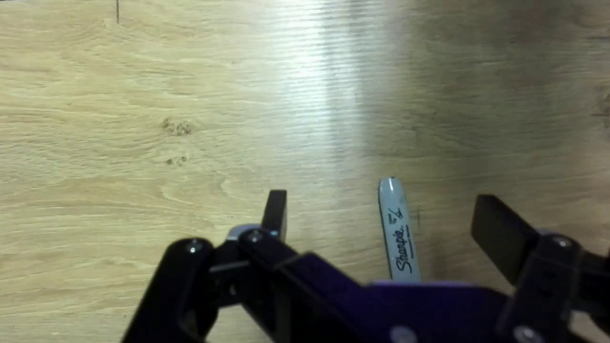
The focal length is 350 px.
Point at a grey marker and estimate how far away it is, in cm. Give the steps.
Position in the image: (392, 199)
Opposite edges: (384, 233), (410, 228)
Apparent size = sqrt((410 - 384)^2 + (233 - 228)^2) = 26 px
Physical size ≈ 1.9 cm
Depth = focal length * physical size / apparent size = 350 * 1.9 / 26 = 25.6 cm
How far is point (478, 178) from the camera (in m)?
0.264
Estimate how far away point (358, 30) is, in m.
0.274
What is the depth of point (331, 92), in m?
0.273
